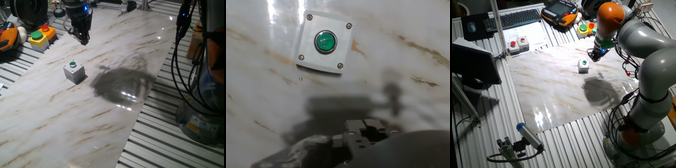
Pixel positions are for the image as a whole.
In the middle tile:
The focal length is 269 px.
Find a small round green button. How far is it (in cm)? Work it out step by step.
Location: (325, 42)
Edges: (325, 30), (325, 54)
Apparent size = 54 − 30 = 24 px
Actual size ≈ 3.0 cm
Depth = focal length × actual size ÷ apparent size = 269 × 3.0 ÷ 24 = 33.6 cm
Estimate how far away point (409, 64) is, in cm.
42.9
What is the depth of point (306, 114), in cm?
42.7
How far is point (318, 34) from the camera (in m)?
0.337
